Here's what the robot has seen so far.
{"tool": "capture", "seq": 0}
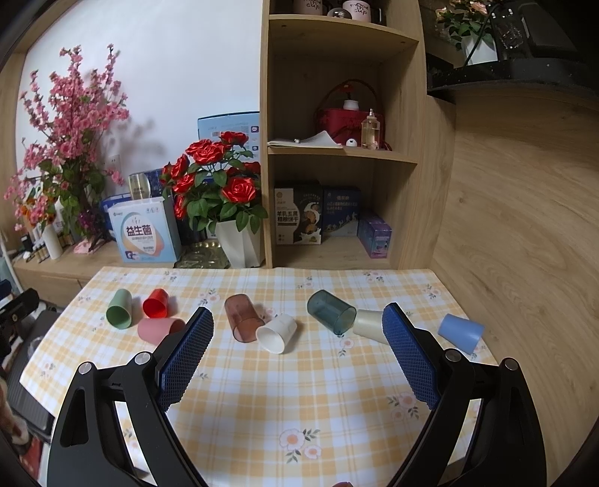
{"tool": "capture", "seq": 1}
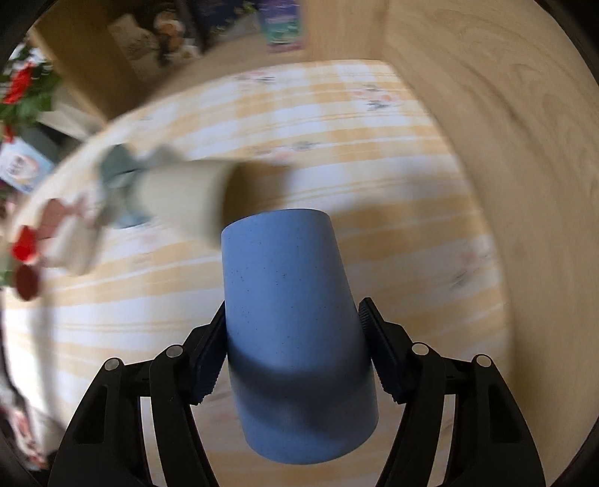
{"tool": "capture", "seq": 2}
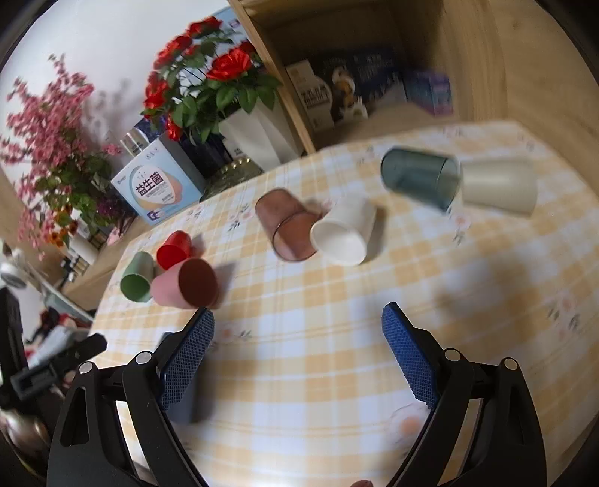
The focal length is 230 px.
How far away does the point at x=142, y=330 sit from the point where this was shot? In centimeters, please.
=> The point at x=142, y=330 is at a depth of 33.6 cm.
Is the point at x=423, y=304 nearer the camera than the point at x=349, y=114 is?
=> yes
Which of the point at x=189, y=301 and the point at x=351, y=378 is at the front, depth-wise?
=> Of the point at x=189, y=301 and the point at x=351, y=378, nearest the camera position is the point at x=351, y=378.
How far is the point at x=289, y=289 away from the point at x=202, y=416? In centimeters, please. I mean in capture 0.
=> The point at x=289, y=289 and the point at x=202, y=416 sit about 39.0 cm from each other.
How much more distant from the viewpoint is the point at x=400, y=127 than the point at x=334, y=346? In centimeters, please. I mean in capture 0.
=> Seen from the camera, the point at x=400, y=127 lies further off than the point at x=334, y=346 by about 16.5 cm.
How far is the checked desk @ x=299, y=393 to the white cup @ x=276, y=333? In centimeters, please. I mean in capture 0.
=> The segment joining the checked desk @ x=299, y=393 and the white cup @ x=276, y=333 has a length of 12.0 cm.
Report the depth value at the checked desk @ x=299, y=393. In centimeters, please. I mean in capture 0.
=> The distance between the lens and the checked desk @ x=299, y=393 is 34.6 cm.
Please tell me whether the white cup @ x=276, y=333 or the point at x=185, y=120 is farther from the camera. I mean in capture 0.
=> Out of the white cup @ x=276, y=333 and the point at x=185, y=120, the one further from the camera is the point at x=185, y=120.
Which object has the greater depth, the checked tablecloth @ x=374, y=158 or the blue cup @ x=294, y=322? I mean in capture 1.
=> Depth comparison of the checked tablecloth @ x=374, y=158 and the blue cup @ x=294, y=322: the farther is the checked tablecloth.
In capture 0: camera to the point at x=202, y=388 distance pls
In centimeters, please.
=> Looking through the camera, the point at x=202, y=388 is about 34.1 cm away.
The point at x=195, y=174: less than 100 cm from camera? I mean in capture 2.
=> yes
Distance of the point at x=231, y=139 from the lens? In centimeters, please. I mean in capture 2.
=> Along the camera's viewing axis, the point at x=231, y=139 is 46.8 cm out.
